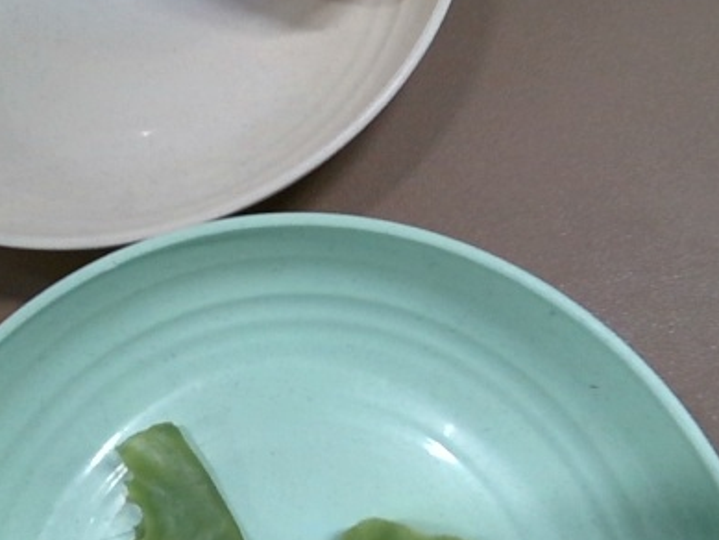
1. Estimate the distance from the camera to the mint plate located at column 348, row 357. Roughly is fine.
That's 17 cm.
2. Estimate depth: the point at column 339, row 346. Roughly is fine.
The point at column 339, row 346 sits about 17 cm away.
